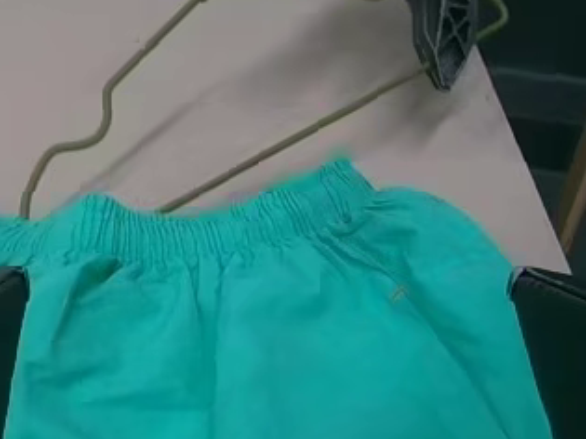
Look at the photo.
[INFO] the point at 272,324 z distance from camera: 11 in
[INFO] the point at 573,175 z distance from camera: 37 in
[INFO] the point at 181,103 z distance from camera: 17 in
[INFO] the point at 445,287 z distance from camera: 12 in
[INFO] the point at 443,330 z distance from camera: 12 in
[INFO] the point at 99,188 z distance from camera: 15 in
